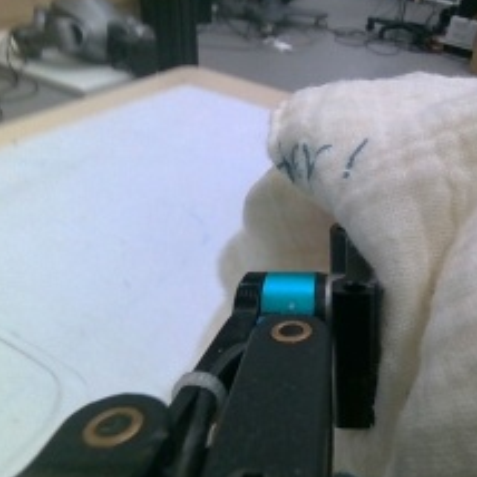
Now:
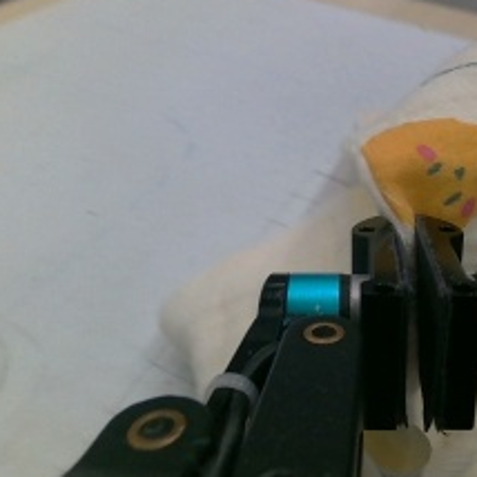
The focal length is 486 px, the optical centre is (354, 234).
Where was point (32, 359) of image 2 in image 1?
[80, 392]
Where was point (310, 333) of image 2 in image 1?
on the gripper
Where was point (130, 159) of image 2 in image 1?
[157, 243]
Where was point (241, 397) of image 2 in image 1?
on the gripper
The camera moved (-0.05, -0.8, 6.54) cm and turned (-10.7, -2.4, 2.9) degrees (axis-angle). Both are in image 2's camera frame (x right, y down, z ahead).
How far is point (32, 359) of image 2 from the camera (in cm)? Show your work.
In image 1: (80, 392)
Lens distortion: small
Corrected for the turn = (80, 392) rotated by (10.7, 2.4, -2.9) degrees = (123, 306)
Parallax in x = 123 − 32 = 91 px
Pixels from centre = 123 − 354 = -231 px
Depth = (focal length × move right − pixels from centre × move ahead) ÷ parallax = (486 × (-0.05) − (-231) × 6.54) ÷ 91 = (-24.3 − (-1510.74)) ÷ 91 = 1486.44 ÷ 91 = 16.3 cm
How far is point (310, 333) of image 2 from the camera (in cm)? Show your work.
In image 1: it moves with the camera, so can't triangulate
Depth by eye ≈ 7.2 cm
